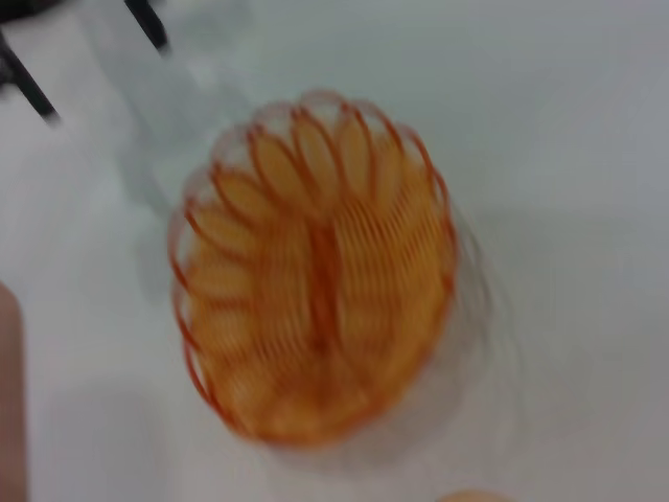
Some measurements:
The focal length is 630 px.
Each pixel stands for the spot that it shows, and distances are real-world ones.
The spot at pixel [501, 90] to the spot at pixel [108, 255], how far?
I'd say 26.9 centimetres.

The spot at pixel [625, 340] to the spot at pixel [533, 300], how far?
I'd say 4.6 centimetres.

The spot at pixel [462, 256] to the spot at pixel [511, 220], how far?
I'd say 3.7 centimetres.

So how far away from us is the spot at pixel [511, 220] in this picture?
Looks like 35.7 centimetres.

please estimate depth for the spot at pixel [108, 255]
About 39.2 centimetres.

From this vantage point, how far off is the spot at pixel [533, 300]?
Close to 32.6 centimetres.

